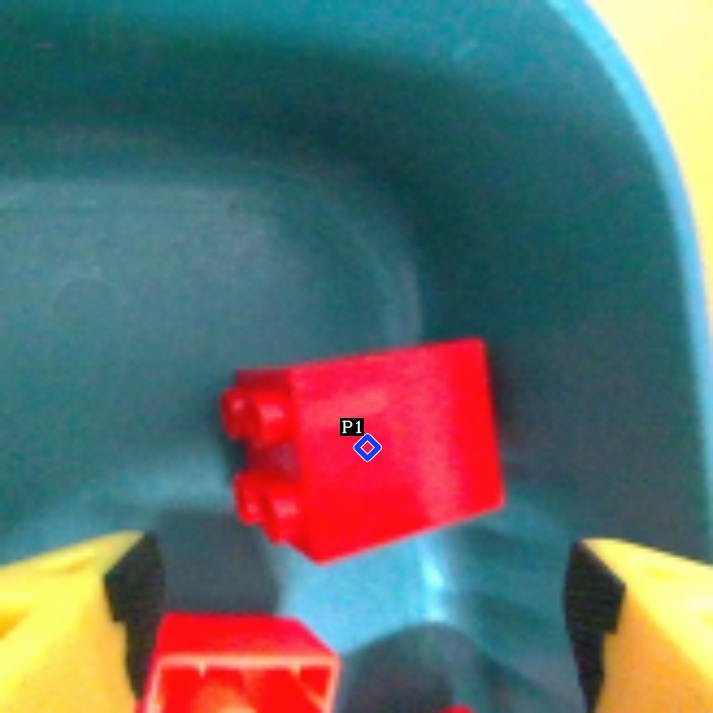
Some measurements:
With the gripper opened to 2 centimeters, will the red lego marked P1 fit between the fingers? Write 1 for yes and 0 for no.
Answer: 0
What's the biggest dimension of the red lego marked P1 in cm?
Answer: 5.0
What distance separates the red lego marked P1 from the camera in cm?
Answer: 10.3
